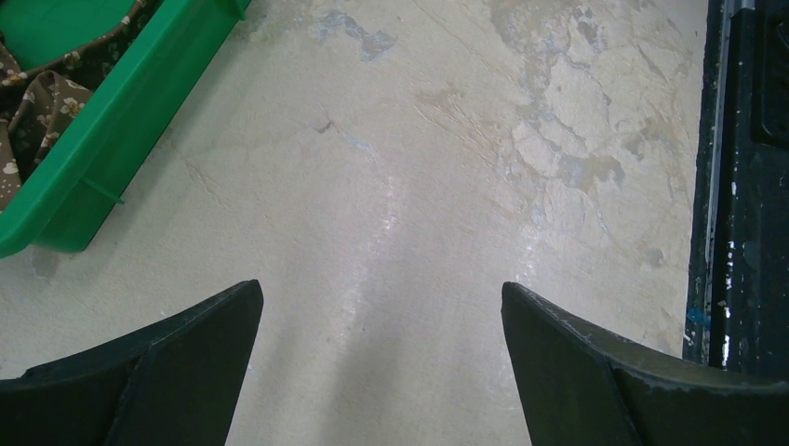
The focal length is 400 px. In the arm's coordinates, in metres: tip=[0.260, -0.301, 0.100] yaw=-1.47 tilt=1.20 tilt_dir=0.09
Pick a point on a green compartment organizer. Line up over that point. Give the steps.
Green compartment organizer: pixel (53, 216)
Spot straight below the gripper: (379, 322)
Gap right in the image ≈ -0.160 m
Gap up in the image ≈ 0.041 m
Image right, in the arm's axes = (cos(yaw), sin(yaw)) = (cos(-1.47), sin(-1.47)) = (0.101, -0.995)
Image up, in the arm's axes = (-sin(yaw), cos(yaw)) = (0.995, 0.101)
Move = gap right × image right + gap up × image up = -0.160 × (0.101, -0.995) + 0.041 × (0.995, 0.101) = (0.025, 0.163) m
Target = tip + move = (0.260, -0.301) + (0.025, 0.163) = (0.285, -0.138) m
Length of the move = √(0.025² + 0.163²) = 0.165 m
Lined up to begin with (within 0.02 m)? 0.165 ≥ 0.02, so no
